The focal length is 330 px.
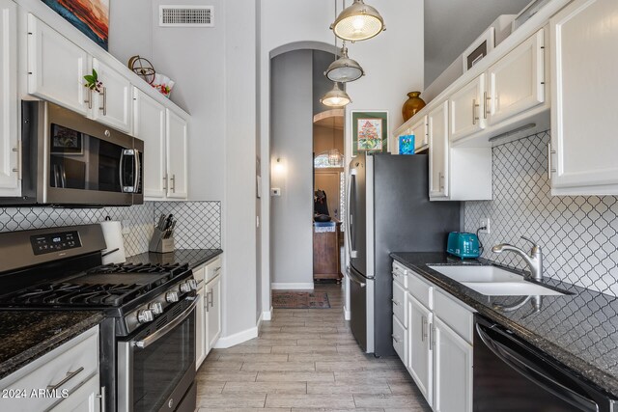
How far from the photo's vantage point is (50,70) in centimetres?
143

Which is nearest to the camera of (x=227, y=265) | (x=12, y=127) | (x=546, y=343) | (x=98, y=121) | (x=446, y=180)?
(x=546, y=343)

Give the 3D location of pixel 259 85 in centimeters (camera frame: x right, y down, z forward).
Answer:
(-53, -128, 350)

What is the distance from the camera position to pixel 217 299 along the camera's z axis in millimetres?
2941

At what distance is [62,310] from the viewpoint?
4.21ft

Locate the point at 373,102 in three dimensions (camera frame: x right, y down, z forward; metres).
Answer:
(0.71, -1.14, 3.63)

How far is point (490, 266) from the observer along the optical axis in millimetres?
2268

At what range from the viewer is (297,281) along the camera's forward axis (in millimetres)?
5191

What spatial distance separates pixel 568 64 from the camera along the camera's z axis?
1.27 meters

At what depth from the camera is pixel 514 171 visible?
2184 millimetres

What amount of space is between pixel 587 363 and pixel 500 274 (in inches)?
55.1

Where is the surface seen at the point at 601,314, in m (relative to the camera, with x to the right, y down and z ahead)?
(1.11, 0.41, 1.25)

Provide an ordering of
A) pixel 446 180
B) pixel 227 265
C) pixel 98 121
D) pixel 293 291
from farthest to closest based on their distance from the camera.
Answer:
pixel 293 291 → pixel 227 265 → pixel 446 180 → pixel 98 121

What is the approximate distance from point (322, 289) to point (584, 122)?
4.39 metres

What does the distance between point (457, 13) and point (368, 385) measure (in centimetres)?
403

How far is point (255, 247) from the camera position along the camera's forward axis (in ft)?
10.6

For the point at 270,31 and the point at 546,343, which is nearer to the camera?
the point at 546,343

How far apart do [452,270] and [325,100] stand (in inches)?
78.4

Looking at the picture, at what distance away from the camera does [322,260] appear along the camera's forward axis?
567cm

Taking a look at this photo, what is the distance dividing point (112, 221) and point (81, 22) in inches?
51.3

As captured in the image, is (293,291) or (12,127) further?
(293,291)

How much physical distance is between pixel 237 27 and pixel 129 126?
1.67m

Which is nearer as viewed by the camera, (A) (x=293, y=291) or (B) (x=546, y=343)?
(B) (x=546, y=343)
